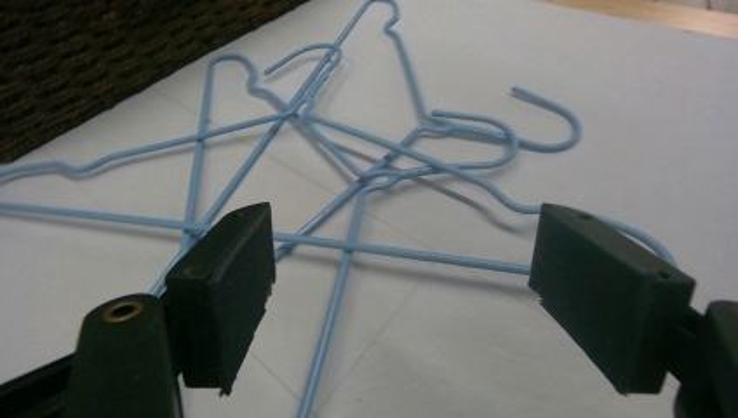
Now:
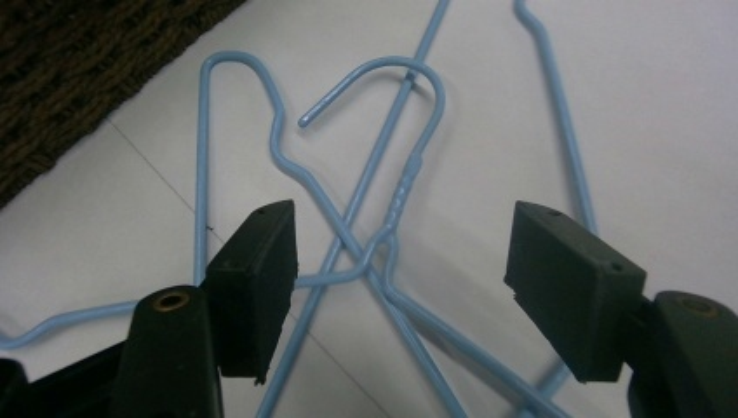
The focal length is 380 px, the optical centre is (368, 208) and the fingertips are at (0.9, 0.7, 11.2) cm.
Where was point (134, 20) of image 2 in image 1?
[175, 32]
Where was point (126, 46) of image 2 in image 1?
[169, 45]
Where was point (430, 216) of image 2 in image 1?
[336, 104]
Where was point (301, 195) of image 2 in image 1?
[264, 103]
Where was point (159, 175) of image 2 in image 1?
[180, 104]
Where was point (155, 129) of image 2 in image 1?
[180, 88]
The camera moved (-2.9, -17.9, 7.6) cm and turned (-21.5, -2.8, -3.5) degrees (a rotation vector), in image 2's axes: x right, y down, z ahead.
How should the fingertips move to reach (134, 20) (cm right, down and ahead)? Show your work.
In image 1: (175, 32)
Lens distortion: small
Corrected for the turn = (175, 32) rotated by (21.5, 2.8, 3.5) degrees = (161, -197)
Disparity in y = -197 - 20 = -217 px
Pixels from centre = -197 - 208 = -405 px
Depth = (focal length * move down - pixels from centre * move ahead) / disparity = (380 * (-17.9) - (-405) * 7.6) / (-217) = (-6802 - (-3078)) / (-217) = -3724 / (-217) = 17.2 cm
Right of the camera: about -10.7 cm
Down from the camera: about -8.7 cm
From the fingertips = (right, down, depth) - fingertips = (-10.7, -8.7, 17.2) - (0.9, 0.7, 11.2) = (-11.6, -9.4, 6.0) cm
Between the fingers? no
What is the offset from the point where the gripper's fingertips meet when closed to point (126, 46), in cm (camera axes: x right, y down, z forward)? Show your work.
In image 1: (169, 45)
Lens distortion: small
Corrected for the turn = (169, 45) rotated by (21.5, 2.8, 3.5) degrees = (156, -176)
Disparity in y = -176 - 46 = -222 px
Pixels from centre = -176 - 208 = -384 px
Depth = (focal length * move down - pixels from centre * move ahead) / disparity = (380 * (-17.9) - (-384) * 7.6) / (-222) = (-6802 - (-2918.4)) / (-222) = -3883.6 / (-222) = 17.5 cm
Right of the camera: about -11.3 cm
Down from the camera: about -7.6 cm
From the fingertips = (right, down, depth) - fingertips = (-11.3, -7.6, 17.5) - (0.9, 0.7, 11.2) = (-12.2, -8.3, 6.3) cm
Between the fingers? no
